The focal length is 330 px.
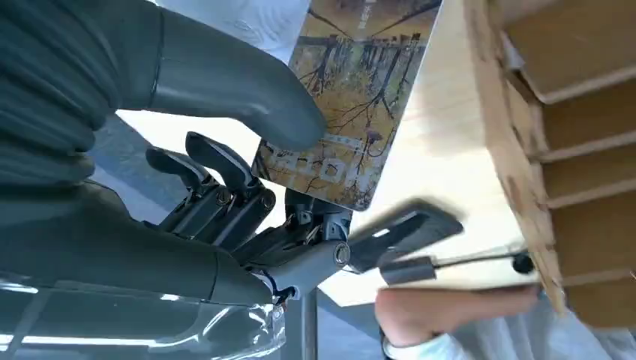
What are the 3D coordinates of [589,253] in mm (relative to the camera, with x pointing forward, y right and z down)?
(183, 155, 41)

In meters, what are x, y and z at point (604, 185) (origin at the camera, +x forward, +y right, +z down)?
(0.150, 0.134, 0.002)

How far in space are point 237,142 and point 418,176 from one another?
179mm

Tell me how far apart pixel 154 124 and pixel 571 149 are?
0.899 feet

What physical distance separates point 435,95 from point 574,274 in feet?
0.477

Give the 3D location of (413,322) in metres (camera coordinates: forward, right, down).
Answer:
(0.545, 0.161, 0.236)

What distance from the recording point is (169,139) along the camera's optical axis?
275 millimetres

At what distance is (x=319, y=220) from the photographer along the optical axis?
0.135 metres

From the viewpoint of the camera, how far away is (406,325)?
1.780 feet

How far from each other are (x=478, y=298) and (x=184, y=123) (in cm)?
59.0

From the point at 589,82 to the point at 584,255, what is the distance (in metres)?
0.112

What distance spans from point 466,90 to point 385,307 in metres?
0.455

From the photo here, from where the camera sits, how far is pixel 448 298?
0.596 metres

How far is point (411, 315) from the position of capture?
555 mm

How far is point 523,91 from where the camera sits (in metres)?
0.139

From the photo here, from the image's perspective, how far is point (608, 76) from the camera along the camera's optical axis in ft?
0.400

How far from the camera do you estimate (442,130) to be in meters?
0.274

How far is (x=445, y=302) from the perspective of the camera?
1.927ft
